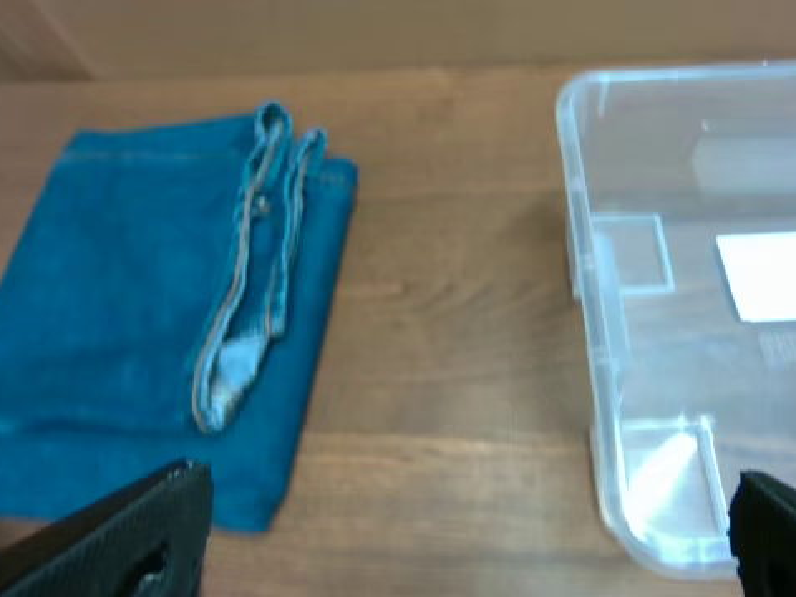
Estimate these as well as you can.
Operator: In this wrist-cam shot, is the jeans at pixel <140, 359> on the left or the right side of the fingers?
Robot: left
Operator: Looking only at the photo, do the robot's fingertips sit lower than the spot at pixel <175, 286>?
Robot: yes
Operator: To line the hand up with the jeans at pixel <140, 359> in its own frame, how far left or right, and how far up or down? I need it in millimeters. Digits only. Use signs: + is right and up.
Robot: -217, -118
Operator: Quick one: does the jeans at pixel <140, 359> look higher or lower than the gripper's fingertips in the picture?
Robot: higher
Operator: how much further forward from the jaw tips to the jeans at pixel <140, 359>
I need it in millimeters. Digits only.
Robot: 229
